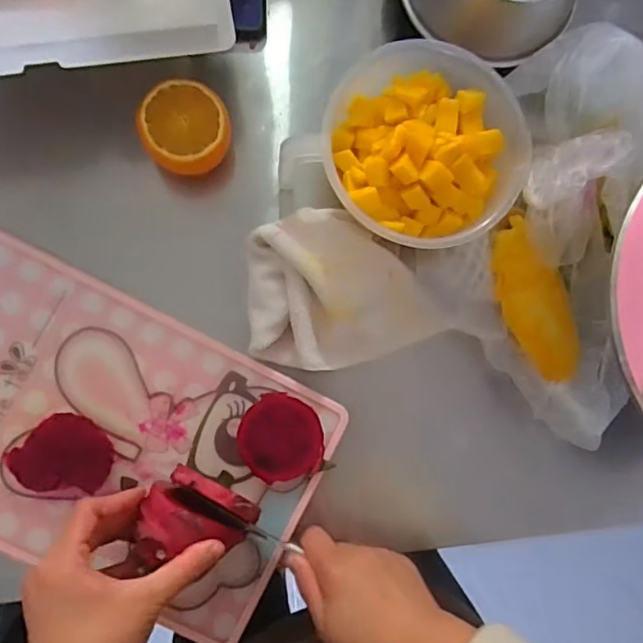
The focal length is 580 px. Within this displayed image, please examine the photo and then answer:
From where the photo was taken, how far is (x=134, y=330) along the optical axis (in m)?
0.48

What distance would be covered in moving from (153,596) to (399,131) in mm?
366

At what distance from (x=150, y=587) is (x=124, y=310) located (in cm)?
21.8

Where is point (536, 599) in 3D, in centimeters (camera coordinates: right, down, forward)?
(45.2, 58.4, 120.0)

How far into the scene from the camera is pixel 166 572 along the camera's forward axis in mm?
382

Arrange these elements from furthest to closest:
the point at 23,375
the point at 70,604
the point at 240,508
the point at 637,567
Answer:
1. the point at 637,567
2. the point at 23,375
3. the point at 240,508
4. the point at 70,604

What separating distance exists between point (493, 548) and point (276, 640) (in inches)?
31.37

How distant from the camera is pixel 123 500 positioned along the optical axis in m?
0.41

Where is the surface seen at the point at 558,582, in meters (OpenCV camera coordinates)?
(0.499, 0.551, 1.206)

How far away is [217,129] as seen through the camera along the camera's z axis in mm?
470

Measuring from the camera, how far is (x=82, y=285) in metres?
0.48

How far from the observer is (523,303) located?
49.8cm

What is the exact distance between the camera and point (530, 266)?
0.49 m

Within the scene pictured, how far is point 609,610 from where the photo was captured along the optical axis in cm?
118.2

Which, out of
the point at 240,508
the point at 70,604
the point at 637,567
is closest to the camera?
the point at 70,604

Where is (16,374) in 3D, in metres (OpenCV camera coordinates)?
(-0.247, 0.043, 0.470)

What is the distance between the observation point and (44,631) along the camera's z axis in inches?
14.17

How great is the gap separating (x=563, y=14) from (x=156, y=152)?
358 millimetres

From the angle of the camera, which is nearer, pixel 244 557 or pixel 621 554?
pixel 244 557

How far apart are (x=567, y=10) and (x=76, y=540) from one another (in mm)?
554

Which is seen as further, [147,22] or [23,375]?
[23,375]

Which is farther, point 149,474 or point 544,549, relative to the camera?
point 544,549

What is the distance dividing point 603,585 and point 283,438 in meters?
1.05
